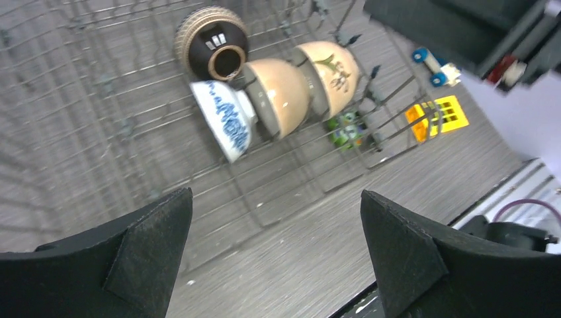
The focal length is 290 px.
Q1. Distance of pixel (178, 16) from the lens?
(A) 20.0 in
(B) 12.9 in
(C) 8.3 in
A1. A

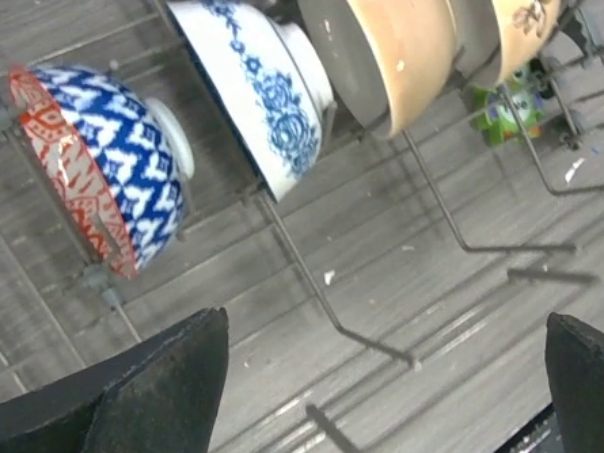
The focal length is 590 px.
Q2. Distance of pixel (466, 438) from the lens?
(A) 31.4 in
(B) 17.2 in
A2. B

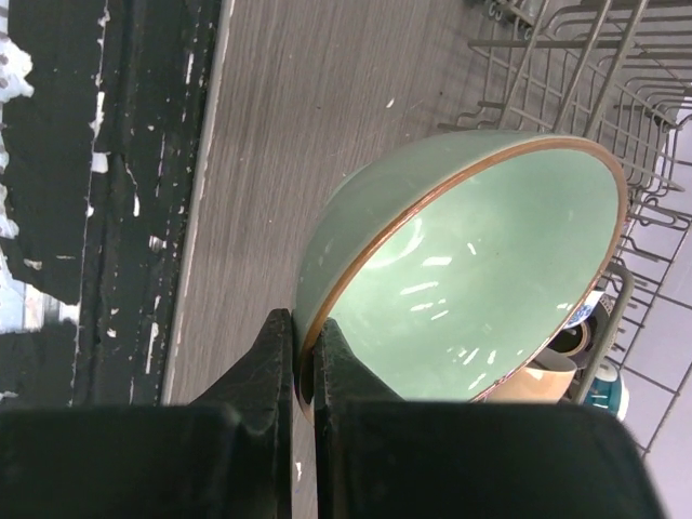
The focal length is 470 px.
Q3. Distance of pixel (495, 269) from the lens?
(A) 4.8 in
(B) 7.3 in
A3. B

